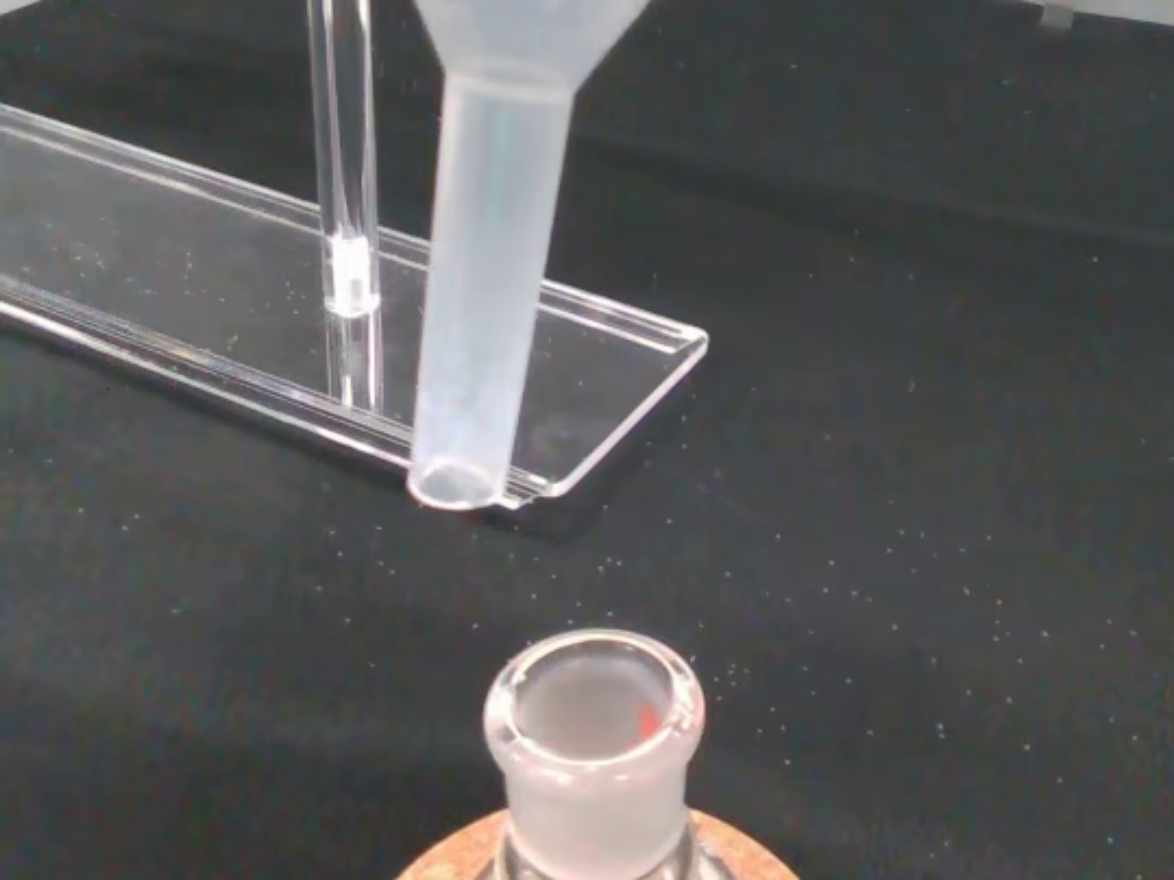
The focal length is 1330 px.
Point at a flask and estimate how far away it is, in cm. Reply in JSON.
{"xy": [593, 728], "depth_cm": 16.8}
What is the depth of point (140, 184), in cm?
47.3
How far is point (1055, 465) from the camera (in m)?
0.385
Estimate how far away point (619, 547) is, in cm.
33.5
